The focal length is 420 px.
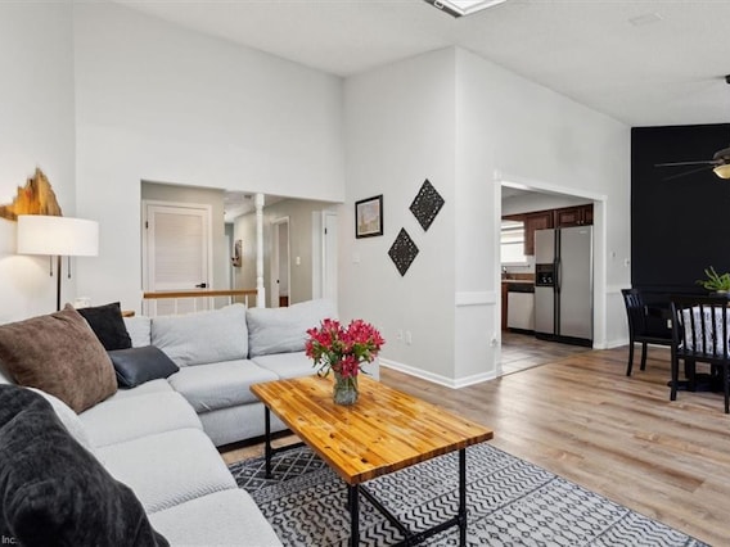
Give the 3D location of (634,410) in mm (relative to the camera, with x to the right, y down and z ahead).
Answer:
(2112, 1072, 3177)

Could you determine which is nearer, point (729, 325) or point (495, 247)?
point (729, 325)

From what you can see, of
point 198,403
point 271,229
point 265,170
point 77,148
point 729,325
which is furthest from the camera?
point 271,229

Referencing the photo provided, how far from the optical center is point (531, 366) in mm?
4643

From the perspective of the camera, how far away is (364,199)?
503 centimetres

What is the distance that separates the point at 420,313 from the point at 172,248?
343 centimetres

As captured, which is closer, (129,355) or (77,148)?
(129,355)

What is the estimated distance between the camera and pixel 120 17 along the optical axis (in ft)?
13.0

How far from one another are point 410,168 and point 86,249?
295 centimetres

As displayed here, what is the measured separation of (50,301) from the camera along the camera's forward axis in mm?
3221

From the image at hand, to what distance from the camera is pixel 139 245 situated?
13.5ft

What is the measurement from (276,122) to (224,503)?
4368 mm

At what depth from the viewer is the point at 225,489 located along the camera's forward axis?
1379 mm

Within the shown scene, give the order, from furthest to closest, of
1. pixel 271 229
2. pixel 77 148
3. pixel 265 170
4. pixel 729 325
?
1. pixel 271 229
2. pixel 265 170
3. pixel 77 148
4. pixel 729 325

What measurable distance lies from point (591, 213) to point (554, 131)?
1.76 m

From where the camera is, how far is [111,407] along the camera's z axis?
6.75 ft

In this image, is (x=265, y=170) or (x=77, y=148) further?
(x=265, y=170)

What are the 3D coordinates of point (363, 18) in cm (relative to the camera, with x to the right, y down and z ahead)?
(-1, -224, 366)

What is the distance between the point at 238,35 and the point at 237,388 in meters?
3.59

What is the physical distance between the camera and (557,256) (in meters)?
6.07

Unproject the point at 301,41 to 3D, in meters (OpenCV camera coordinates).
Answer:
(-0.64, -2.36, 4.27)

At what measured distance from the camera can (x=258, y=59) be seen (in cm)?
467

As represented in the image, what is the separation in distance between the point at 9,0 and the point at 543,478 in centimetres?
411
